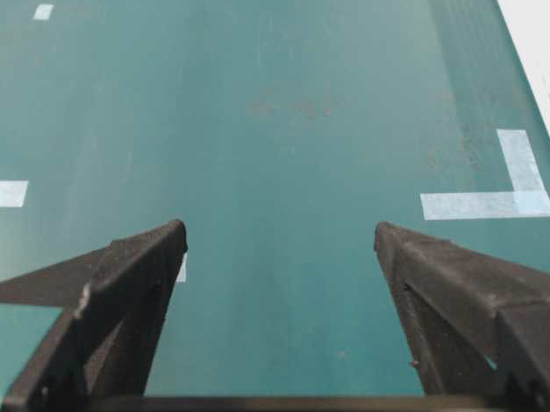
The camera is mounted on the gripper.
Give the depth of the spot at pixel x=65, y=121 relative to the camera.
approx. 0.348 meters
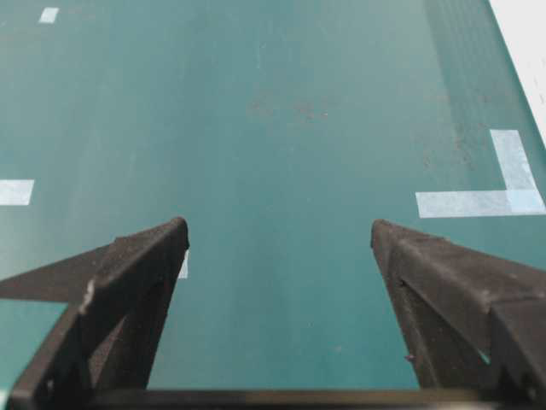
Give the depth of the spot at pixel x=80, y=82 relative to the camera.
approx. 0.370 meters
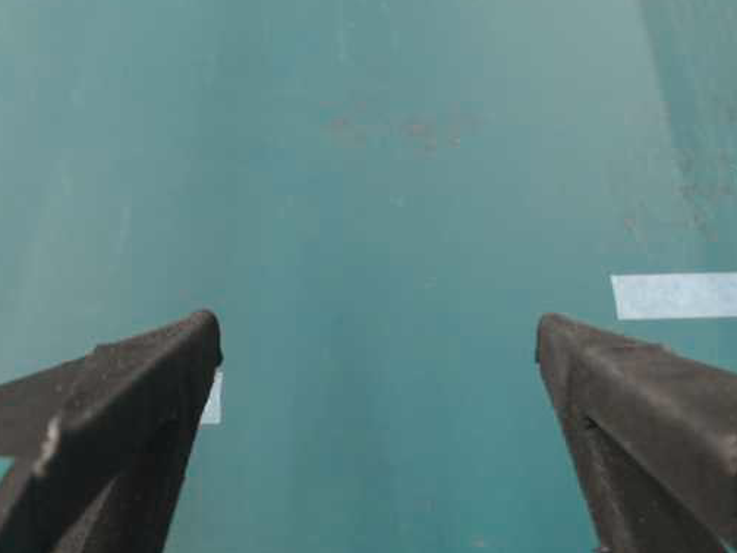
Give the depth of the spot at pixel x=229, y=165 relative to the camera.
approx. 0.348 meters
